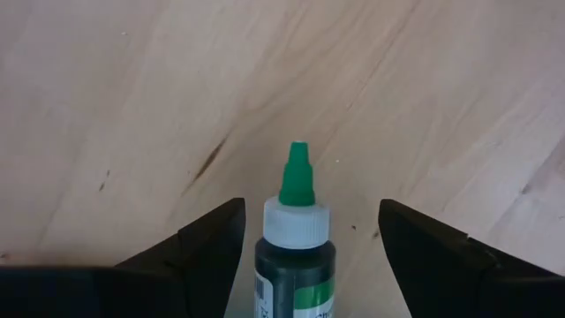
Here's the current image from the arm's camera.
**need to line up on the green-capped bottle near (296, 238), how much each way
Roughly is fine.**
left 6 mm, then down 4 mm

